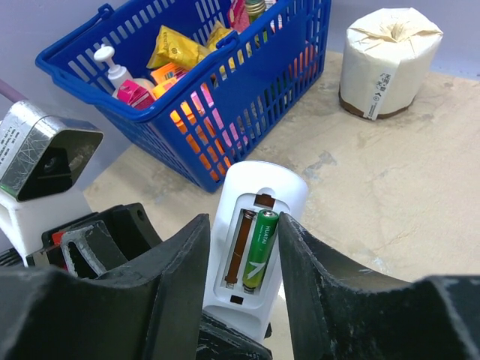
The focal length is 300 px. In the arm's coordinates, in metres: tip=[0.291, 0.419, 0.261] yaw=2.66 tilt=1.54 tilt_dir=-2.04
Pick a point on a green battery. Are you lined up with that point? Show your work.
Green battery: pixel (267, 219)
Where the gripper would land, going straight down: (245, 224)
Error right in the image ≈ 0.013 m
Error up in the image ≈ 0.000 m
Image right, in the arm's axes = (cos(yaw), sin(yaw)) = (cos(2.66), sin(2.66)) = (-0.886, 0.463)
Image up, in the arm's axes = (-sin(yaw), cos(yaw)) = (-0.463, -0.886)
Move = error right × image right + error up × image up = 0.013 × (-0.886, 0.463) + 0.000 × (-0.463, -0.886) = (-0.012, 0.006) m
Goal = tip + move = (0.291, 0.419) + (-0.012, 0.006) = (0.279, 0.425) m
Length of the move = √((-0.012)² + 0.006²) = 0.013 m
Lined up (within 0.02 m)? 0.013 < 0.02, so yes
